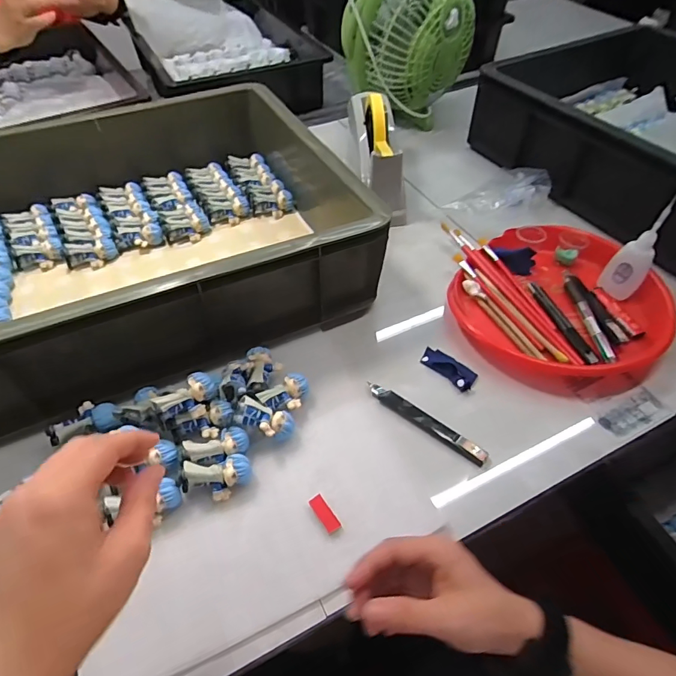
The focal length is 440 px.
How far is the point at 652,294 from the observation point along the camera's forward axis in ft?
1.700

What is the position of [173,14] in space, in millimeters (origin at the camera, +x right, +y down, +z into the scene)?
(-330, -644, 961)

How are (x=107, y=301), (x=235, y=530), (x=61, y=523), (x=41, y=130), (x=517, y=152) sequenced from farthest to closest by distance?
(x=517, y=152), (x=41, y=130), (x=107, y=301), (x=235, y=530), (x=61, y=523)

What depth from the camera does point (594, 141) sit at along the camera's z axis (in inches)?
23.72

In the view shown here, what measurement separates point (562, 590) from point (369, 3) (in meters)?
0.970

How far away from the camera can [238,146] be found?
72.3cm

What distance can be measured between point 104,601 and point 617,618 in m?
0.721

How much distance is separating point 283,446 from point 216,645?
170 mm

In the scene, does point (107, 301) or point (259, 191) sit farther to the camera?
point (259, 191)

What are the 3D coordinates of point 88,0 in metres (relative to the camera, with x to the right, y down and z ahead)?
(-0.429, -0.573, 0.826)

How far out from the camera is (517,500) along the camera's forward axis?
1.253ft

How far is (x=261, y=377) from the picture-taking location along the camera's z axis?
442 mm

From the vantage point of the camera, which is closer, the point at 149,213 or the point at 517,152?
the point at 149,213

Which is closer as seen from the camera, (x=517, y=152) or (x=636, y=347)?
(x=636, y=347)

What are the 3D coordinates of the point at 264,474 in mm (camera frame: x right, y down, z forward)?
(-68, 129, 397)

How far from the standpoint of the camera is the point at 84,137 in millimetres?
647

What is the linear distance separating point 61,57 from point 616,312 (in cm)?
114.0

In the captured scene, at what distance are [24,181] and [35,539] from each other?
2.117ft

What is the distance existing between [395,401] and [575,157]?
1.523 ft

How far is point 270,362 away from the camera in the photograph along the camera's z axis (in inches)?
18.15

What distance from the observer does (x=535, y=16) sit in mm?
1340

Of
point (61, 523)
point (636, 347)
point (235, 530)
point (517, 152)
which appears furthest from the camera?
point (517, 152)

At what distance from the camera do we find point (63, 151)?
2.138 feet
